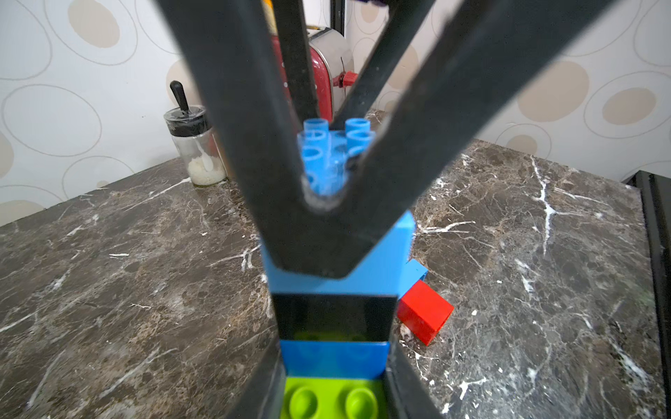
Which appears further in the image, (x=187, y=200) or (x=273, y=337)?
(x=187, y=200)

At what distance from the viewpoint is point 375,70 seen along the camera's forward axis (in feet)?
0.30

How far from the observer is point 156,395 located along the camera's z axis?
201mm

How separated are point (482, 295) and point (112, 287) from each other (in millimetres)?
426

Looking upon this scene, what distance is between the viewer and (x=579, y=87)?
43.9 centimetres

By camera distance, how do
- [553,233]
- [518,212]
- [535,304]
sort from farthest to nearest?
[518,212] > [553,233] > [535,304]

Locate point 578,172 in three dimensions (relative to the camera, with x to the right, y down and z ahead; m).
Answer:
(0.458, -0.065, 0.436)

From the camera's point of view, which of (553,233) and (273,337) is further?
(553,233)

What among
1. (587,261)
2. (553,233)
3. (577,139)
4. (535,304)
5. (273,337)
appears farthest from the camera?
(577,139)

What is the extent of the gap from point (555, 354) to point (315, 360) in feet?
0.92

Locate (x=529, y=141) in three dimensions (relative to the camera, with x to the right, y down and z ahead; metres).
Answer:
(0.439, -0.142, 0.521)

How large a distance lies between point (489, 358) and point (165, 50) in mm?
662

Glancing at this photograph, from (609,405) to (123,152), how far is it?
2.416 feet

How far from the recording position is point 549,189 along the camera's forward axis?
0.40m

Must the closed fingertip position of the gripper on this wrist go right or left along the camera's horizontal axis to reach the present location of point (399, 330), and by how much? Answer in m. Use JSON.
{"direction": "right", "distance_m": 0.068}

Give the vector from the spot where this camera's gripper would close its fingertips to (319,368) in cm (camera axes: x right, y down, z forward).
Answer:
(-0.4, -0.8, -2.7)

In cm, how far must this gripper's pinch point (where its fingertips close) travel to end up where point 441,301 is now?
16.9

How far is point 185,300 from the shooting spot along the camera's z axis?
0.860 ft

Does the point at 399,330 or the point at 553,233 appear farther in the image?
the point at 553,233

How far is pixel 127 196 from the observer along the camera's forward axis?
396 mm

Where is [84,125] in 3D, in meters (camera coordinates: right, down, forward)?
(-0.432, -0.137, 0.408)

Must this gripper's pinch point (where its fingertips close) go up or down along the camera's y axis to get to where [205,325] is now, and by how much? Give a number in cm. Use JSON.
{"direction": "down", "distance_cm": 6.2}

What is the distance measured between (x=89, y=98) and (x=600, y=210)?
0.85 m

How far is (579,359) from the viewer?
21.8 centimetres

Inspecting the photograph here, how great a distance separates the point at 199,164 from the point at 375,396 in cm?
42.3

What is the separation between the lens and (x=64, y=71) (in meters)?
0.37

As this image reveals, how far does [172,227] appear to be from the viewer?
344 millimetres
